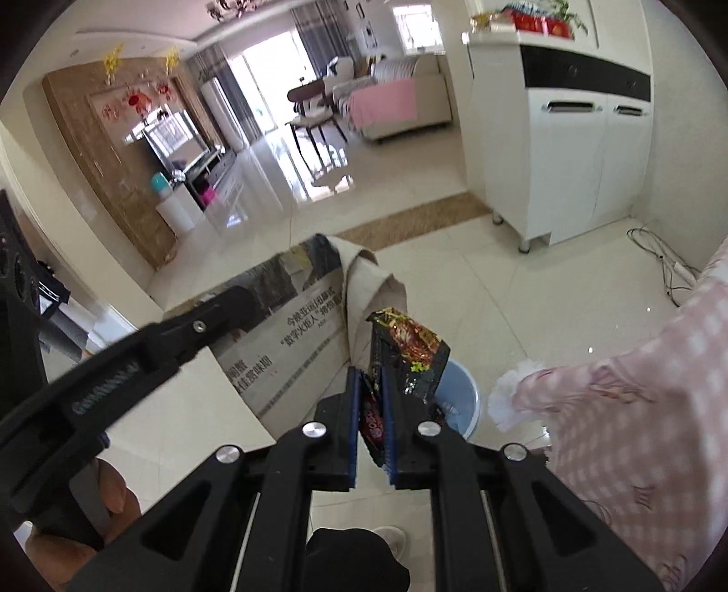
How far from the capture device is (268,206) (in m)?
2.04

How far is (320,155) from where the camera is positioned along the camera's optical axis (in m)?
2.52

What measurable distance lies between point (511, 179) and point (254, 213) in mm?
1887

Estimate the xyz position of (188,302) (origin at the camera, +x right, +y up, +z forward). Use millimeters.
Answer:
(-1147, 19, 1548)

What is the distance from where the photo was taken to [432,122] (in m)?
2.11

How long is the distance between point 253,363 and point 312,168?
258.0cm

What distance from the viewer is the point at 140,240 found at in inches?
76.29

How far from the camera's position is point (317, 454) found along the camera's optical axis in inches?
2.71

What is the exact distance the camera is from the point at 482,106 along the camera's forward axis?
80.8 centimetres

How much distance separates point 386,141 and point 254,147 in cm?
307.1

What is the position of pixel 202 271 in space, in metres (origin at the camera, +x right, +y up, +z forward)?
(-1.161, 0.236, 1.730)

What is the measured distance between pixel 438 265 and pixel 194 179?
3.07 m

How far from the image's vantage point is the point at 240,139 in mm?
4215

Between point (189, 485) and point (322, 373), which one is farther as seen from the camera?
point (322, 373)

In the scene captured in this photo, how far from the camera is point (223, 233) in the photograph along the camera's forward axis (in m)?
2.02

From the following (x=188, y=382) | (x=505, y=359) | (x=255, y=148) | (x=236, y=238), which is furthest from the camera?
(x=255, y=148)

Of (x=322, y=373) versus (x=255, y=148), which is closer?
(x=322, y=373)
